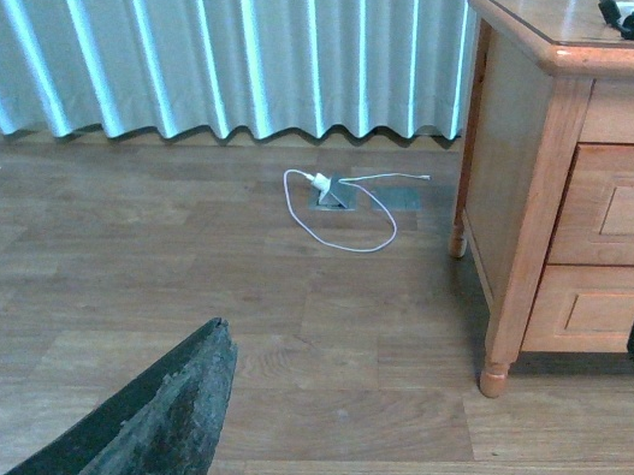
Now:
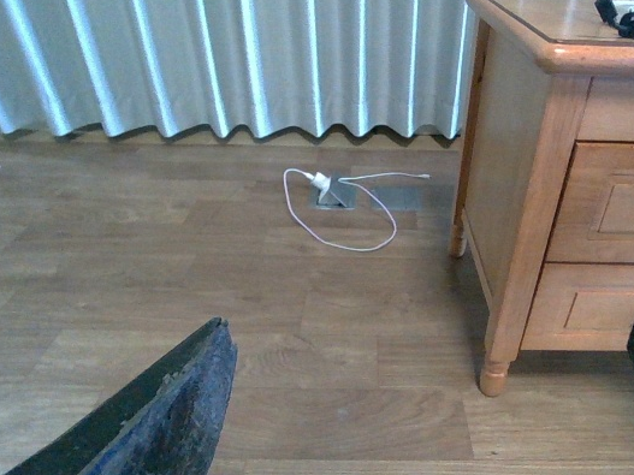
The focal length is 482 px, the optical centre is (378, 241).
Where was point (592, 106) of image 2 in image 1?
[594, 108]
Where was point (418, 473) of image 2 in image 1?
[418, 474]
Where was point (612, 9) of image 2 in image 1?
[616, 10]
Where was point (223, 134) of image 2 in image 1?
[223, 135]
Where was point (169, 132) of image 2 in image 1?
[168, 133]
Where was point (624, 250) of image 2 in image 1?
[626, 252]
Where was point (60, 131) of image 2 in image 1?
[61, 132]
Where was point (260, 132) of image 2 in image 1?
[260, 133]
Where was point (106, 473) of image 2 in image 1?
on the gripper
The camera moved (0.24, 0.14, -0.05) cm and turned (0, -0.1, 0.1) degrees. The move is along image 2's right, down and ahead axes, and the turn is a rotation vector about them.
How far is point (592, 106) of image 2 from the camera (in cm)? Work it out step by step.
In image 1: (594, 108)
Lens distortion: small
Corrected for the turn = (594, 108) rotated by (0, 0.1, -0.1) degrees = (595, 108)
Shift in x = 595 - 592 = 3 px, too small to triangulate
Depth ≈ 45.3 cm
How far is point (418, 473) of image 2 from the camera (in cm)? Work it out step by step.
In image 1: (418, 474)
Lens distortion: small
Corrected for the turn = (418, 474) rotated by (0, 0.1, -0.1) degrees = (419, 474)
Shift in x = 419 - 418 = 1 px, too small to triangulate
Depth ≈ 62.3 cm
